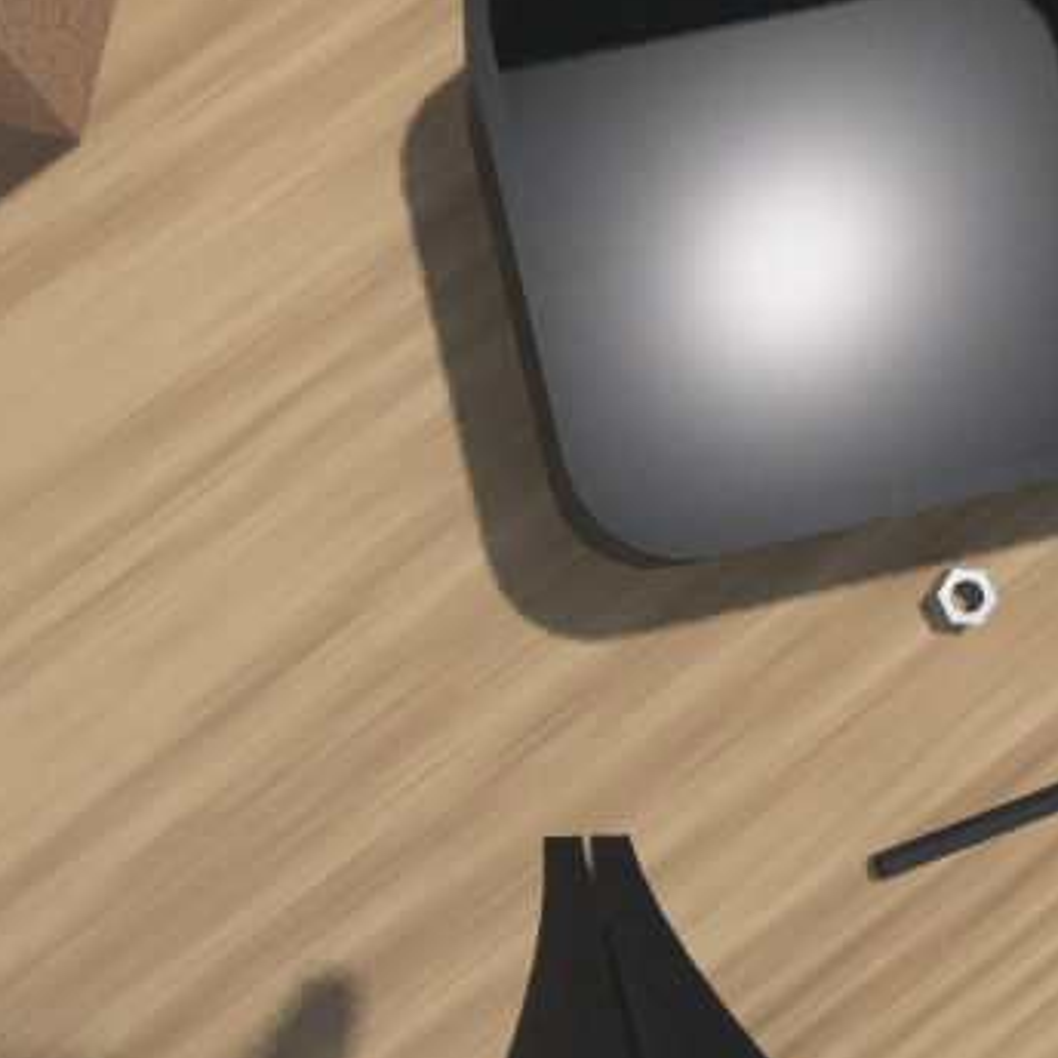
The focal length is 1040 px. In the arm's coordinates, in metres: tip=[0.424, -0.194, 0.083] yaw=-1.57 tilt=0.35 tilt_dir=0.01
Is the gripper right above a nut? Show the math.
Nut: at (976, 592)
Where the gripper would land: (534, 747)
Error right in the picture ≈ 0.110 m
Error up in the picture ≈ 0.035 m
Picture right, in the arm's axes = (cos(yaw), sin(yaw)) = (cos(-1.57), sin(-1.57)) = (0.001, -1.000)
Picture up, in the arm's axes = (-sin(yaw), cos(yaw)) = (1.000, 0.001)
Move = error right × picture right + error up × picture up = 0.110 × (0.001, -1.000) + 0.035 × (1.000, 0.001) = (0.035, -0.110) m
New position = tip + move = (0.424, -0.194) + (0.035, -0.110) = (0.459, -0.304) m
Length of the move = √(0.035² + (-0.110)²) = 0.115 m
Lined up (within 0.02 m)? 0.115 ≥ 0.02, so no
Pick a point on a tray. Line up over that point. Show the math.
Tray: at (887, 179)
Where the gripper would land: (534, 747)
Error right in the picture ≈ 0.091 m
Error up in the picture ≈ 0.138 m
Picture right, in the arm's axes = (cos(yaw), sin(yaw)) = (cos(-1.57), sin(-1.57)) = (0.001, -1.000)
Picture up, in the arm's axes = (-sin(yaw), cos(yaw)) = (1.000, 0.001)
Move = error right × picture right + error up × picture up = 0.091 × (0.001, -1.000) + 0.138 × (1.000, 0.001) = (0.138, -0.091) m
New position = tip + move = (0.424, -0.194) + (0.138, -0.091) = (0.562, -0.285) m
Length of the move = √(0.138² + (-0.091)²) = 0.165 m
Already lined up (within 0.02 m)? 0.165 ≥ 0.02, so no
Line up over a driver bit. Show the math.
Driver bit: at (1016, 813)
Where the gripper would land: (534, 747)
Error right in the picture ≈ 0.116 m
Error up in the picture ≈ -0.018 m
Picture right, in the arm's axes = (cos(yaw), sin(yaw)) = (cos(-1.57), sin(-1.57)) = (0.001, -1.000)
Picture up, in the arm's axes = (-sin(yaw), cos(yaw)) = (1.000, 0.001)
Move = error right × picture right + error up × picture up = 0.116 × (0.001, -1.000) + (-0.018) × (1.000, 0.001) = (-0.018, -0.116) m
New position = tip + move = (0.424, -0.194) + (-0.018, -0.116) = (0.406, -0.310) m
Length of the move = √((-0.018)² + (-0.116)²) = 0.117 m
Already lined up (within 0.02 m)? 0.117 ≥ 0.02, so no
